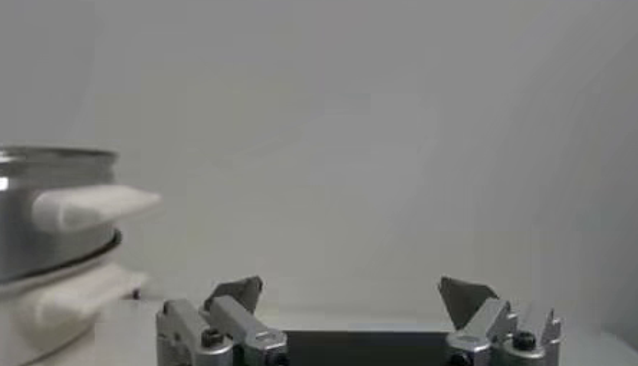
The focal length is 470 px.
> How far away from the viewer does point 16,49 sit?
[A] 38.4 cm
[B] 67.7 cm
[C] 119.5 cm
[B] 67.7 cm
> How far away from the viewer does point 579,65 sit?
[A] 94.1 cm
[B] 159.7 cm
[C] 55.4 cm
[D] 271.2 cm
[C] 55.4 cm
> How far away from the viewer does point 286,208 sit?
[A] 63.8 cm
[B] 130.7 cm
[A] 63.8 cm
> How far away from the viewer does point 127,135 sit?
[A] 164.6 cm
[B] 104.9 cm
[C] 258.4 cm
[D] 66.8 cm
[D] 66.8 cm
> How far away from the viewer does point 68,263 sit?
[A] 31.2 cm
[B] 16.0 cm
[A] 31.2 cm
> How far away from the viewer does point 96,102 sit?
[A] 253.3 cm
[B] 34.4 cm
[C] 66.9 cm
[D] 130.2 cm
[C] 66.9 cm
